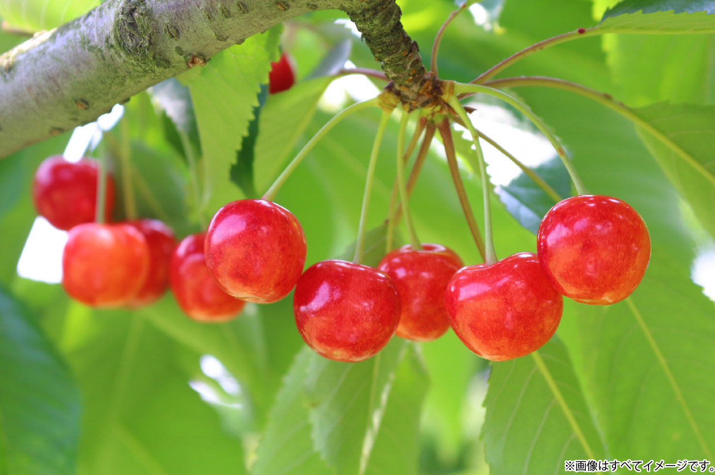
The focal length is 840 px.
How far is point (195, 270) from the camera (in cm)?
24.8
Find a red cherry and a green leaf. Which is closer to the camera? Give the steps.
Red cherry: at (503, 307), depth ≈ 16.3 cm
Green leaf: at (228, 109), depth ≈ 20.1 cm
Comparison: 16.3 < 20.1
Closer to the camera: red cherry
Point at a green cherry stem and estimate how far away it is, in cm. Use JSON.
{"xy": [485, 181], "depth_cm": 17.9}
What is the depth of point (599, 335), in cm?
23.5
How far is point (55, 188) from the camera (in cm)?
28.8
